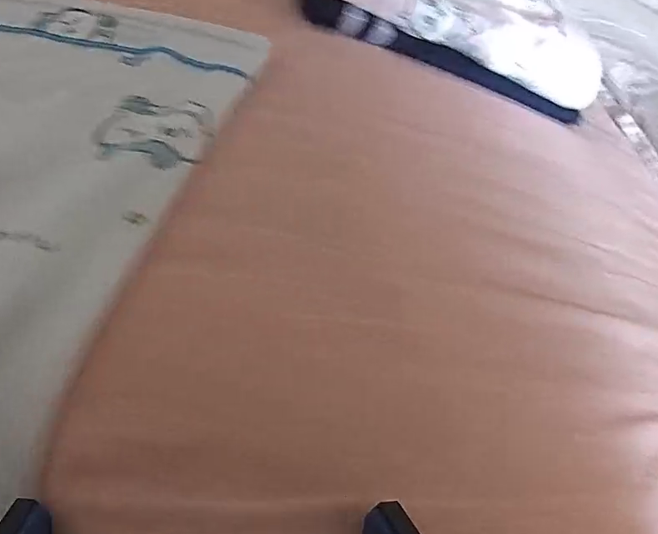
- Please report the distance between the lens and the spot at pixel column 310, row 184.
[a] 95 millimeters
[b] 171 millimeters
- b
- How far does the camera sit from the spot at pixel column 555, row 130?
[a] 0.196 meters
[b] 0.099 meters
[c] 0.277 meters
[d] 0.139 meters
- c
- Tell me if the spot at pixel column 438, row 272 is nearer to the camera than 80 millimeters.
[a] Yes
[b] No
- b
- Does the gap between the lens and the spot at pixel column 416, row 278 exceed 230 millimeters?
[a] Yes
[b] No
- b
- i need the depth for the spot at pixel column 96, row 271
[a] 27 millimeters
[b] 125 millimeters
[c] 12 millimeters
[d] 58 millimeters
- b
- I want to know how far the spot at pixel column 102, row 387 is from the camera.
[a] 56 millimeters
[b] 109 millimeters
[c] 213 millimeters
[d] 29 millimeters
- b
